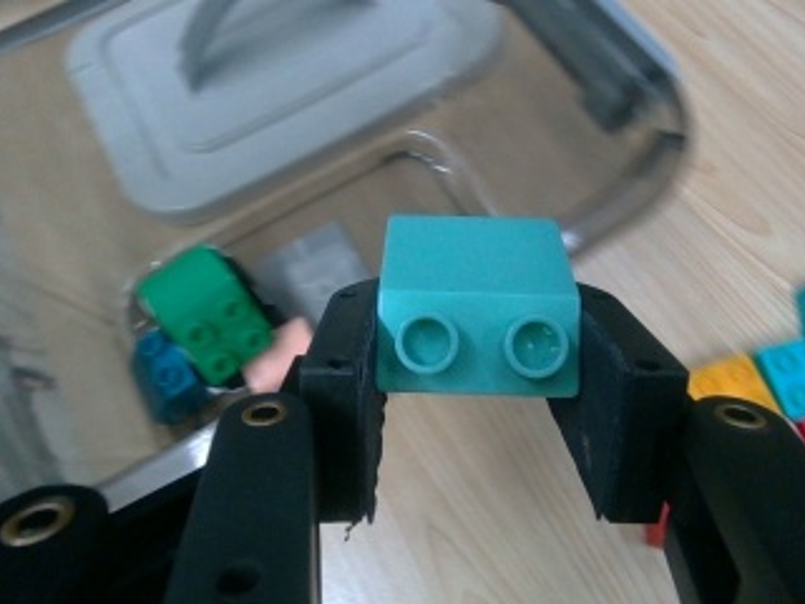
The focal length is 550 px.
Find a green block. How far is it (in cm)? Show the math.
Location: (202, 308)
Opposite edges: (168, 264), (247, 359)
Apparent span = √((247 - 168)² + (359 - 264)²) = 124 px
True span ≈ 5.2 cm
Depth = focal length × true span / apparent span = 550 × 5.2 / 124 = 23.1 cm
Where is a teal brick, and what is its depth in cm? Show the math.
Location: (479, 305)
Opposite edges: (378, 302), (579, 309)
Apparent span = √((579 - 378)² + (309 - 302)²) = 201 px
True span ≈ 3.3 cm
Depth = focal length × true span / apparent span = 550 × 3.3 / 201 = 9.0 cm
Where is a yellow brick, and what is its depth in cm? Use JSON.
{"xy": [728, 378], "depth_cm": 23.7}
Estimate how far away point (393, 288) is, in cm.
9.3
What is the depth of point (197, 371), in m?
0.238
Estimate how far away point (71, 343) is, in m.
0.280
